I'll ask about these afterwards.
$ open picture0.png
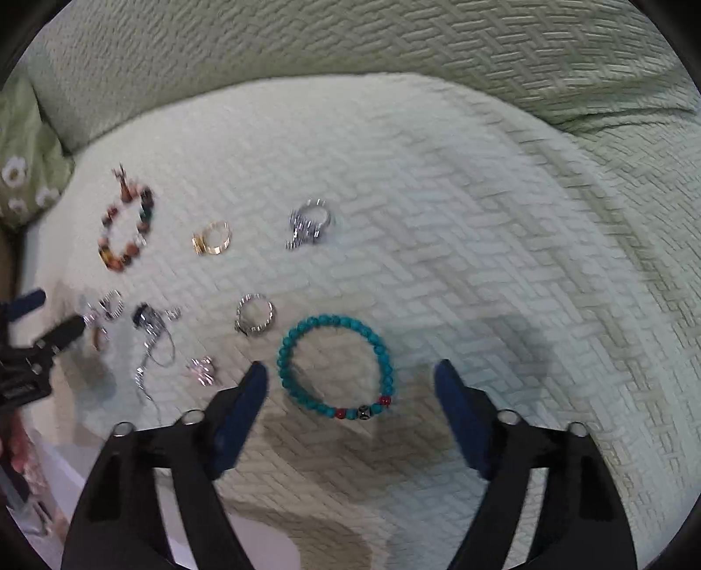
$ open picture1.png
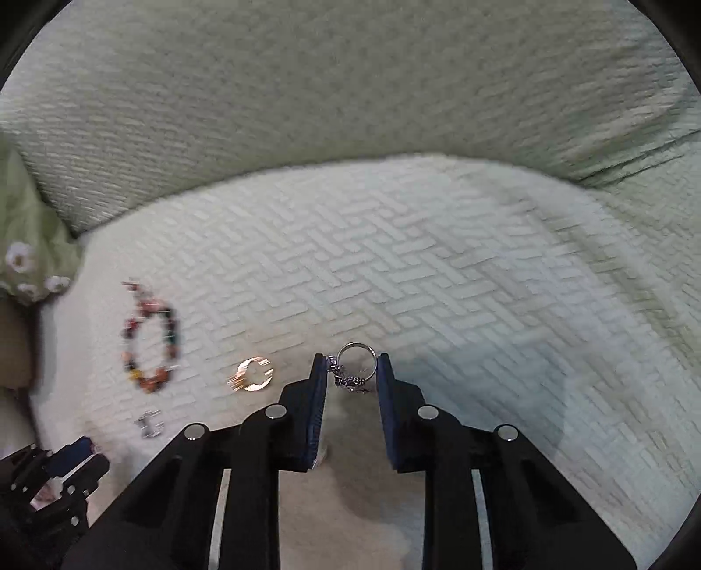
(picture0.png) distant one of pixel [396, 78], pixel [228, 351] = pixel [396, 78]
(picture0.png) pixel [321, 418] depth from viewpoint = 13.7 centimetres
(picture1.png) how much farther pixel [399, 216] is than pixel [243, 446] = 11.1 centimetres
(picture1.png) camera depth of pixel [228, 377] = 16.2 centimetres
